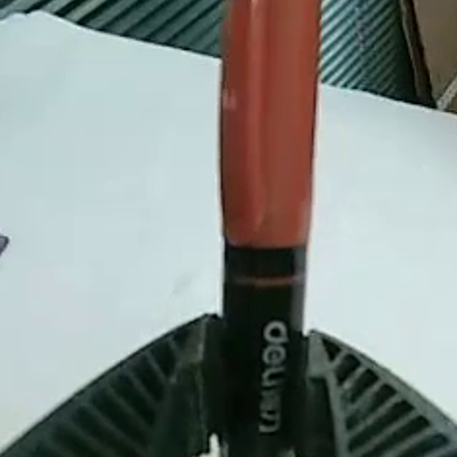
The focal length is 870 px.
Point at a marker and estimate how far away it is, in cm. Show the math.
Pixel: (268, 99)
Edge pixels: (225, 285), (303, 288)
Apparent span = √((303 - 225)² + (288 - 285)²) = 78 px
True span ≈ 1.1 cm
Depth = focal length × true span / apparent span = 870 × 1.1 / 78 = 12.3 cm
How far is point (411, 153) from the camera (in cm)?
56.8
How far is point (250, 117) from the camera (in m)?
0.12
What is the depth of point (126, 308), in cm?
51.0
